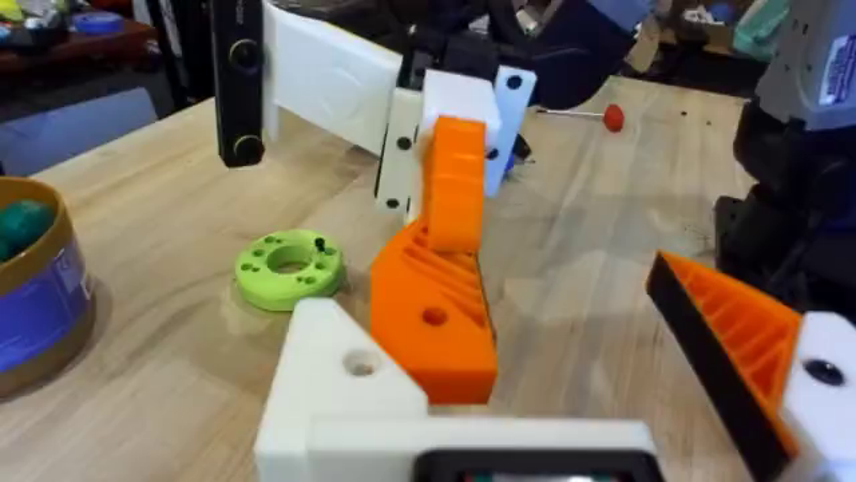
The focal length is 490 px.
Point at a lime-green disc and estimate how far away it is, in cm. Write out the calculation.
Position in the image: (289, 268)
Edge pixels: (238, 288), (339, 250)
Size in pixels = √((339 − 238)² + (288 − 250)²) = 108 px
Physical size ≈ 8.7 cm
Distance = focal length × physical size ÷ size in pixels = 490 × 8.7 ÷ 108 = 39.5 cm
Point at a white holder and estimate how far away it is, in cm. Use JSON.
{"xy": [351, 392], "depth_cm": 13.4}
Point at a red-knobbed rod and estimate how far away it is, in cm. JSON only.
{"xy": [611, 117], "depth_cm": 69.3}
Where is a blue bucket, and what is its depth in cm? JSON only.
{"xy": [39, 301], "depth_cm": 30.1}
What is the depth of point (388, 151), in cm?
26.1
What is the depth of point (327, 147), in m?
0.62
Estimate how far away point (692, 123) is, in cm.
72.7
